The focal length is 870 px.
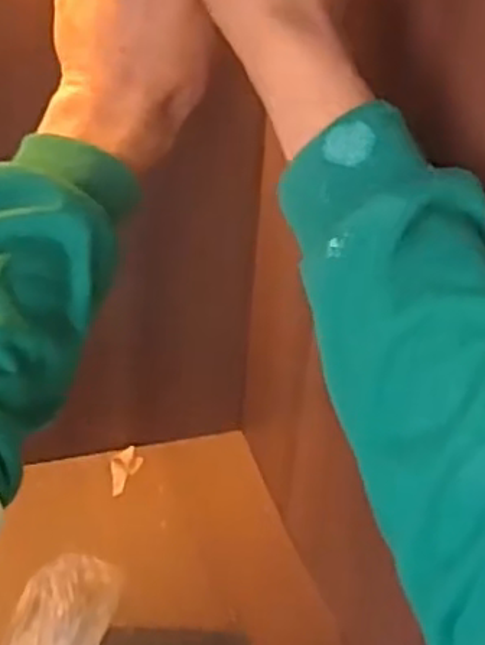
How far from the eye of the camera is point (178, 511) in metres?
0.610

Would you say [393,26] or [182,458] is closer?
[393,26]

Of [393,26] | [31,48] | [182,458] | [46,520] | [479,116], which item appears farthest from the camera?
[182,458]

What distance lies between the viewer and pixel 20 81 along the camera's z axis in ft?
1.590

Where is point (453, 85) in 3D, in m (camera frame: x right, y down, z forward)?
(0.083, -0.092, 0.353)

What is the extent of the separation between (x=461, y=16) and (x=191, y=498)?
1.268 ft

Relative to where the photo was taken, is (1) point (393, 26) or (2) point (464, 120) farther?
(1) point (393, 26)

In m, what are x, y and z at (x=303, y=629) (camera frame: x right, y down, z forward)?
(0.039, 0.193, 0.531)

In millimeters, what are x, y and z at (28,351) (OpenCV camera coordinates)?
(-87, 12, 347)

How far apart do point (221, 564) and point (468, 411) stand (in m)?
0.342

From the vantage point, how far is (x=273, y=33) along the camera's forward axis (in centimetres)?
33.3

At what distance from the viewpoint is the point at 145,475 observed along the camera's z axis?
24.87 inches

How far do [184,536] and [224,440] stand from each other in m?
0.100

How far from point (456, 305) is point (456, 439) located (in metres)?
0.043

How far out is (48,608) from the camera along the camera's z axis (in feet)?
1.619

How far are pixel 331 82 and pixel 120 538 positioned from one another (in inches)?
14.27

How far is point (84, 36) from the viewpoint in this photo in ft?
1.323

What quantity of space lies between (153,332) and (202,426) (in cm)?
10.9

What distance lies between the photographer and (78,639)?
0.471 meters

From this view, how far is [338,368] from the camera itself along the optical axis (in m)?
0.317

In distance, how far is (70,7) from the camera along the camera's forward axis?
0.406m

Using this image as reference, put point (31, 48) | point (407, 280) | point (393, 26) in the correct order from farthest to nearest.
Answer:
point (31, 48), point (393, 26), point (407, 280)

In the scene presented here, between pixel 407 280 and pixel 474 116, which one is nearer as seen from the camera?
pixel 407 280
